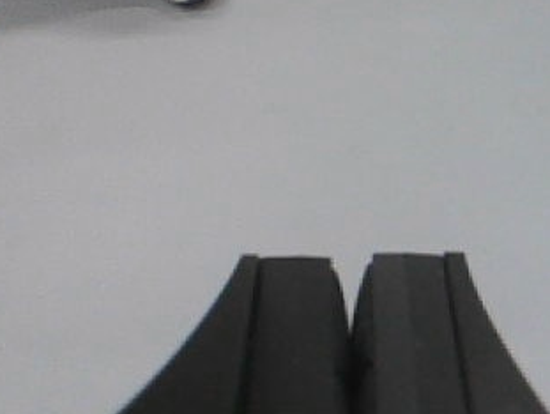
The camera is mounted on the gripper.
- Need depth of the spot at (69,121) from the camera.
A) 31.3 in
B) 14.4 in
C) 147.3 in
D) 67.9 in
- D) 67.9 in
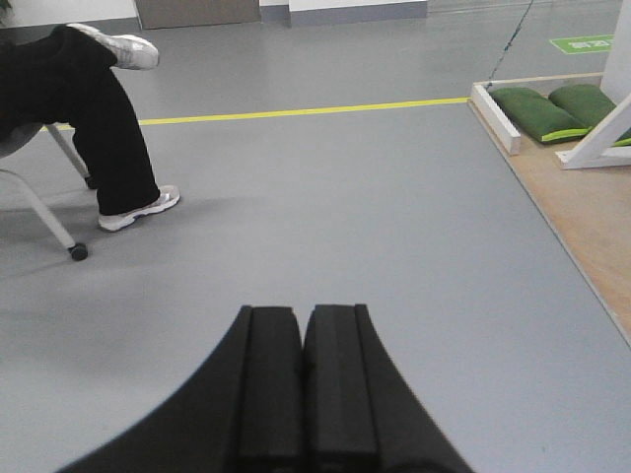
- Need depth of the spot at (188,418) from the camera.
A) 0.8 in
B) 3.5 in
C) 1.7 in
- B) 3.5 in
